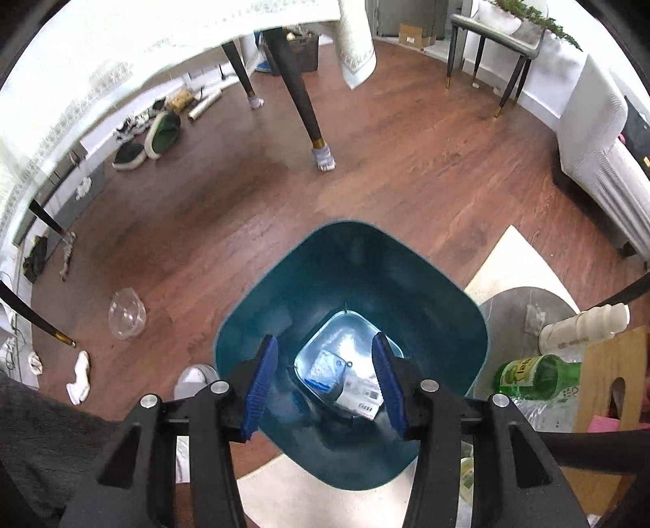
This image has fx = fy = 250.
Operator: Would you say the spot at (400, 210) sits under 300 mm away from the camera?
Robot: no
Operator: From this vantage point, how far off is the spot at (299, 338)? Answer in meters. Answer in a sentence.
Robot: The spot at (299, 338) has a depth from the camera of 0.475 m.
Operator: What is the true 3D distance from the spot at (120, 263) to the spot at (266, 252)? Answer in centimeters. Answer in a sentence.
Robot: Between the spot at (120, 263) and the spot at (266, 252), the distance is 53.1 cm.
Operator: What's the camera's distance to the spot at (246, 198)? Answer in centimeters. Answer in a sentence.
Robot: In this image, the depth of the spot at (246, 198) is roughly 65.5 cm.
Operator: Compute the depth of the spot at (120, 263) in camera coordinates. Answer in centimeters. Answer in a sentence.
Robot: The distance from the camera to the spot at (120, 263) is 61.5 cm.
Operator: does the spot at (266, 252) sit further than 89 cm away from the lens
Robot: no
